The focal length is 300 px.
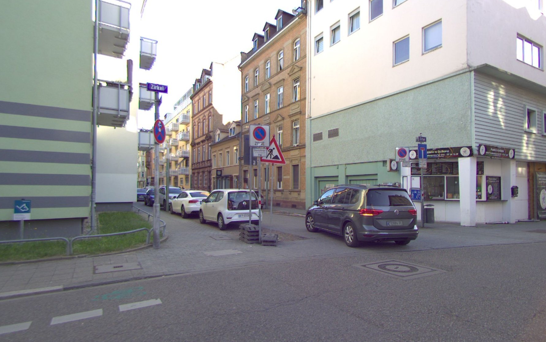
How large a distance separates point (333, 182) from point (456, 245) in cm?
1233

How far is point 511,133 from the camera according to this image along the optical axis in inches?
561

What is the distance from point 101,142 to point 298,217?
11.5 m

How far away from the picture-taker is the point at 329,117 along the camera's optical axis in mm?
20245

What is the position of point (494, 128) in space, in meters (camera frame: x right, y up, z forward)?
(9.86, 1.82, 13.52)

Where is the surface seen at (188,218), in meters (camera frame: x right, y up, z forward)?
(-4.07, -2.20, 14.41)

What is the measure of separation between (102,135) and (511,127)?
20.8 metres

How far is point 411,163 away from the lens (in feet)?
49.3

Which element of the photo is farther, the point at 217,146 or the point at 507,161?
the point at 217,146

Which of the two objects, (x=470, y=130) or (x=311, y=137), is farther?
(x=311, y=137)

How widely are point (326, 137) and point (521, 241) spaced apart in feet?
42.1

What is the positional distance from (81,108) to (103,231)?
131 inches

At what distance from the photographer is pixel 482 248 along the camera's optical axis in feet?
24.4

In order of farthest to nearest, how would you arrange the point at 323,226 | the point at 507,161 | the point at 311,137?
the point at 311,137, the point at 507,161, the point at 323,226

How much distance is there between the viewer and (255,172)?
97.0 ft

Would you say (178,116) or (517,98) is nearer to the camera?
(517,98)

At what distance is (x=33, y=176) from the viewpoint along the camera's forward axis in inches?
300

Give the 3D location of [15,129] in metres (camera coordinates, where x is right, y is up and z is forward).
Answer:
(-6.39, 1.00, 7.49)

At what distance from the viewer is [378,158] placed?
1661 centimetres

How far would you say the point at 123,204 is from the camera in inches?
677

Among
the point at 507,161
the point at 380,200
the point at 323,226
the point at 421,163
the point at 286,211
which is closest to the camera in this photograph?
the point at 380,200

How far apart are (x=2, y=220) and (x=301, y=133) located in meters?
18.2

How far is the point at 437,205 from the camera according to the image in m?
14.5
